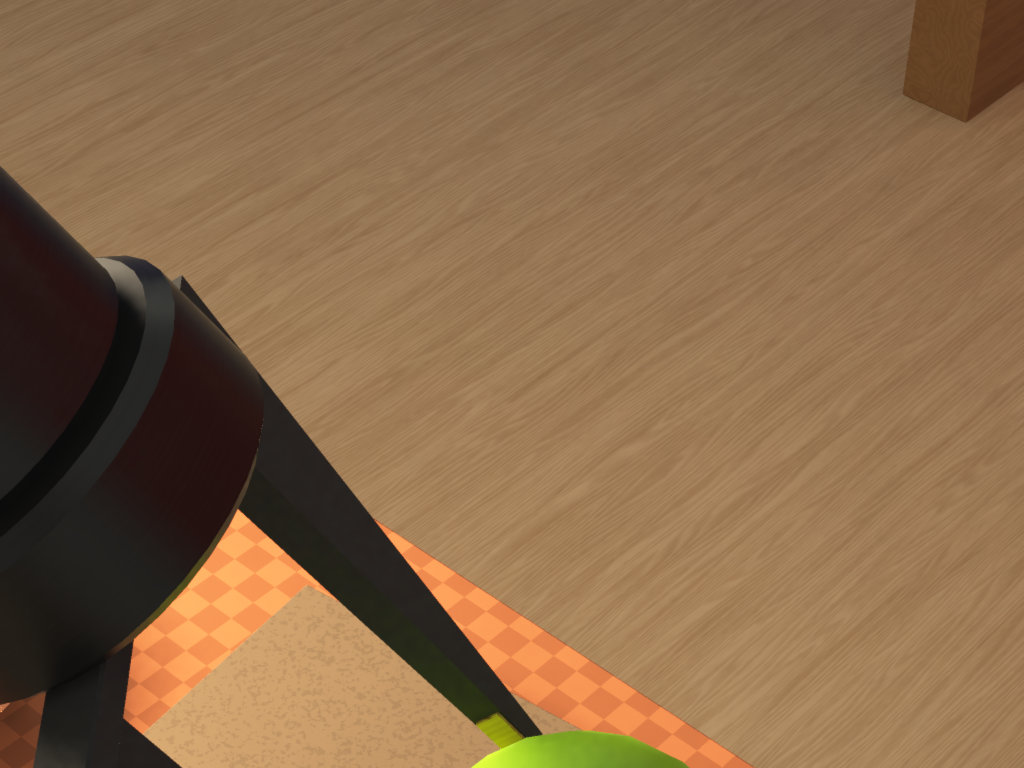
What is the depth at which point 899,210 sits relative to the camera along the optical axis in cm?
277.8

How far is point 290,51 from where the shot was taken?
3041 millimetres

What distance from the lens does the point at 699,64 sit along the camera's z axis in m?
3.029

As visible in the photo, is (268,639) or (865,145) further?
(865,145)

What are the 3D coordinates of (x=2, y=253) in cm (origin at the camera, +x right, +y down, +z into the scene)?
(-7.0, -1.8, 31.5)

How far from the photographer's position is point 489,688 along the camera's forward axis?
446 millimetres

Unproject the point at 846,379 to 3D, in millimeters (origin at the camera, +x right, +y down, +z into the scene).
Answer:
(369, -5, 2528)

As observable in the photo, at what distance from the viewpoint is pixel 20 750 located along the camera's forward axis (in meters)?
0.906

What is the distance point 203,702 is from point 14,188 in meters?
0.592

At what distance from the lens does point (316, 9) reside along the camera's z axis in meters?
3.125

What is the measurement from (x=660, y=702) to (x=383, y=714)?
1.288 meters

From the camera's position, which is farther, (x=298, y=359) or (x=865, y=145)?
(x=865, y=145)

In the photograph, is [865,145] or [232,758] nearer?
[232,758]

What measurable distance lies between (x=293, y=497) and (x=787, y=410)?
82.83 inches

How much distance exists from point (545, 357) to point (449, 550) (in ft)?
1.072

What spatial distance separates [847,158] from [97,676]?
2.597 m

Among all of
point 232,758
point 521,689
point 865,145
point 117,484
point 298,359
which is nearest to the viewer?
point 117,484

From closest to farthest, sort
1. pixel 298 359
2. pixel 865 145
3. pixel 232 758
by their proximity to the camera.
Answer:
1. pixel 232 758
2. pixel 298 359
3. pixel 865 145

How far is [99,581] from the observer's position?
12.69 inches

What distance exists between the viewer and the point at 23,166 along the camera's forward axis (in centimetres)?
282.6

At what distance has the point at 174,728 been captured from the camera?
88.6 centimetres

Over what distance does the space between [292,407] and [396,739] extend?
161.1 cm

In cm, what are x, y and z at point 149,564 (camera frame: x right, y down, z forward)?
(-5.1, 2.6, 32.5)
